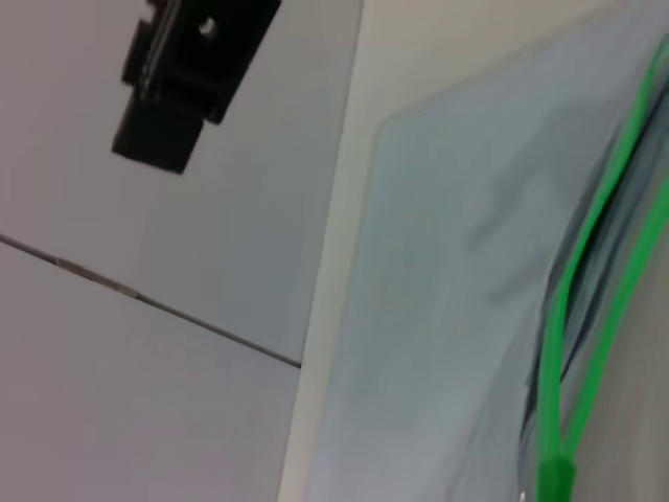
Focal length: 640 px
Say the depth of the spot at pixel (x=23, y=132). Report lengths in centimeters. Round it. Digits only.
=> 33
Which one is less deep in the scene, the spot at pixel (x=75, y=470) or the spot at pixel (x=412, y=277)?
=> spot at pixel (x=75, y=470)
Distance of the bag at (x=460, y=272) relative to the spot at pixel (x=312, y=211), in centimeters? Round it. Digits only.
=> 15
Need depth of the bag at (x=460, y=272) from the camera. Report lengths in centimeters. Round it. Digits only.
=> 35
